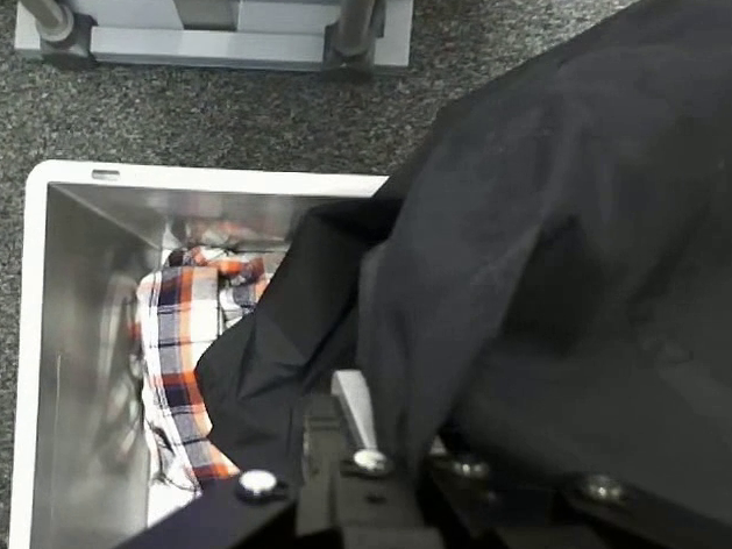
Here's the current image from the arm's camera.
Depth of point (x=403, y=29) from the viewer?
123.1 centimeters or so.
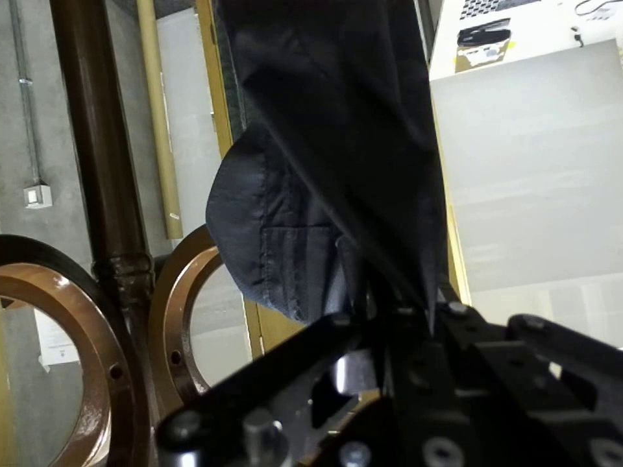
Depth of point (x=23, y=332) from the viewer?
200.8 centimeters or so.
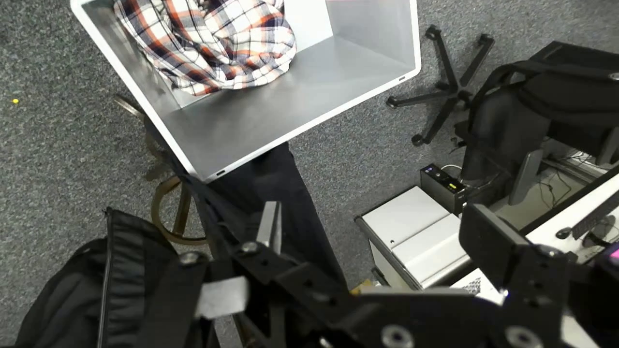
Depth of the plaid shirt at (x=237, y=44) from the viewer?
85.3 centimeters or so.
